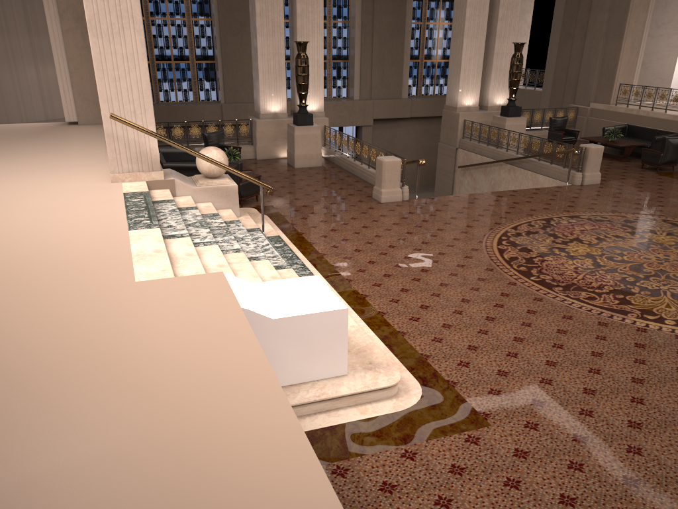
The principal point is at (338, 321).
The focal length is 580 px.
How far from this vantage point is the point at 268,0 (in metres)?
14.0

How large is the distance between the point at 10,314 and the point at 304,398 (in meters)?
2.39

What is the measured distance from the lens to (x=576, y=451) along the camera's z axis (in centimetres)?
458

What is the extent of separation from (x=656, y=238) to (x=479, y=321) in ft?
15.7

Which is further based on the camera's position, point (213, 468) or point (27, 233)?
point (27, 233)

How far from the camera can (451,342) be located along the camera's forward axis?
20.3 ft

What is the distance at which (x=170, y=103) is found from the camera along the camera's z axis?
20.9 m

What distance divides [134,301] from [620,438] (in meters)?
4.10

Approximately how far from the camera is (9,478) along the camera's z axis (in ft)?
9.30

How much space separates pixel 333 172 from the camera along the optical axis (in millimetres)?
13815

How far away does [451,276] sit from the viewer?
7.91m

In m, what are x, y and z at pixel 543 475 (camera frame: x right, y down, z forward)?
(1.52, 1.14, 4.32)

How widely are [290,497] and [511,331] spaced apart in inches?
171

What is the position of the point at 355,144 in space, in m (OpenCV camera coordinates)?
(0.38, -4.13, 13.58)

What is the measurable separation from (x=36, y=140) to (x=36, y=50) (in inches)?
379

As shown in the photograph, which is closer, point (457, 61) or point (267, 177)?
point (267, 177)

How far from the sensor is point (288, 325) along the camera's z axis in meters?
4.88

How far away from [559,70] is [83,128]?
15.2m

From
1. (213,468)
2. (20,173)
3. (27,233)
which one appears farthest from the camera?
(20,173)

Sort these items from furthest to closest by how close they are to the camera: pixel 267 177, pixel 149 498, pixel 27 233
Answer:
pixel 267 177 > pixel 27 233 > pixel 149 498

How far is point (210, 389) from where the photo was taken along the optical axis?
356 centimetres

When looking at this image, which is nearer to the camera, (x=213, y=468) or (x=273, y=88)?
(x=213, y=468)

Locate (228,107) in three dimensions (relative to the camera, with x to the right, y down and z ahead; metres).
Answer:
(-3.93, -7.57, 20.68)
